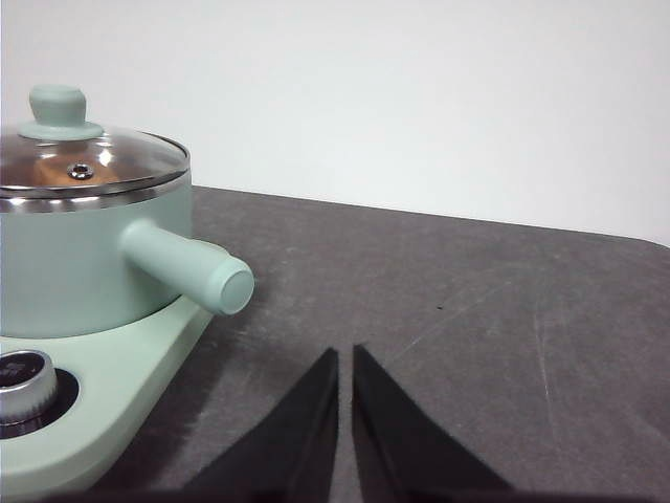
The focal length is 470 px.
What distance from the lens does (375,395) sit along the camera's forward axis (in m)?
0.093

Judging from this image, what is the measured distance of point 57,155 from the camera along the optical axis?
0.272 meters

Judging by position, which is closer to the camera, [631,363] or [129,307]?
[129,307]

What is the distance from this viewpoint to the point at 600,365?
1.333 feet

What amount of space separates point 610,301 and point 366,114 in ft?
1.287

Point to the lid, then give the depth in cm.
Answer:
(88, 160), 27.5 cm

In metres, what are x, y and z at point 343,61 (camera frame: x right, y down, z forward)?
(0.001, -0.259, 0.651)

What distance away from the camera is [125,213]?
273 mm

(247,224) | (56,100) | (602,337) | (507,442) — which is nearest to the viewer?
(56,100)

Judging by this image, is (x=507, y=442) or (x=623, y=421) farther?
(x=623, y=421)

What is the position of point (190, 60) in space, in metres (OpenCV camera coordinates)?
(-0.217, -0.268, 0.671)

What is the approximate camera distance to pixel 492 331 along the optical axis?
0.438 meters

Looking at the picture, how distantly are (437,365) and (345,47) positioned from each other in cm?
45.7

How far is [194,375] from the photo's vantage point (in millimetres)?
345

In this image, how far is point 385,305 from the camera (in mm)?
462

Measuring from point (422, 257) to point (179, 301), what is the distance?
324 mm

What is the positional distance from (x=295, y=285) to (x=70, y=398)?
0.859ft

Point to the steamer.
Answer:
(84, 257)

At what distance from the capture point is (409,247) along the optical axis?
59.9 cm
